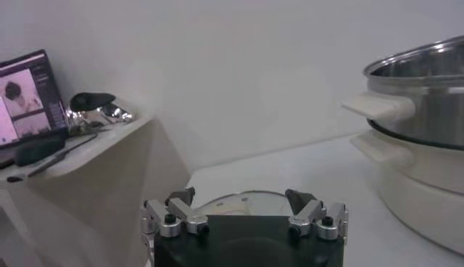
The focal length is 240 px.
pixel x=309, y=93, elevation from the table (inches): 5.5
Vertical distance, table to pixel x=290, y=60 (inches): 9.4
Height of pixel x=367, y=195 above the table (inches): 0.0
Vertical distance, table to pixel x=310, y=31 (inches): 11.6
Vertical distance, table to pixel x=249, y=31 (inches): 13.4
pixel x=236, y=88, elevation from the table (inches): 8.2
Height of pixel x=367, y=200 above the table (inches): 0.0
